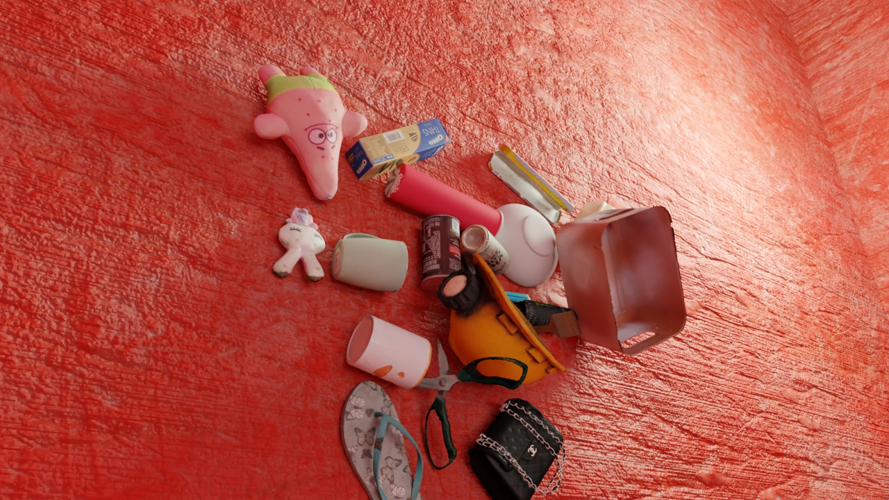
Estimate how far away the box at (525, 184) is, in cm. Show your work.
Edge pixels: (493, 152), (561, 214)
Actual size across the line of sight ≈ 19.6 cm
Apparent size = √((561 − 493)² + (214 − 152)²) = 92 px
Focal length ≈ 640 px
Distance from the camera = focal length × actual size ÷ apparent size = 640 × 19.6 ÷ 92 = 136.3 cm
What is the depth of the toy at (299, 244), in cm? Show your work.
Edge pixels: (306, 209), (306, 274)
Actual size across the line of sight ≈ 10.0 cm
Apparent size = 274 − 209 = 65 px
Distance from the camera = focal length × actual size ÷ apparent size = 640 × 10.0 ÷ 65 = 98.5 cm
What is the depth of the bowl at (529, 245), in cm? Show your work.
Edge pixels: (524, 204), (524, 286)
Actual size across the line of sight ≈ 16.3 cm
Apparent size = 286 − 204 = 82 px
Distance from the camera = focal length × actual size ÷ apparent size = 640 × 16.3 ÷ 82 = 127.2 cm
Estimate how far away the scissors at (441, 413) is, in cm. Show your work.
Edge pixels: (526, 364), (434, 468)
Actual size across the line of sight ≈ 21.3 cm
Apparent size = √((526 − 434)² + (468 − 364)²) = 139 px
Distance from the camera = focal length × actual size ÷ apparent size = 640 × 21.3 ÷ 139 = 98.1 cm
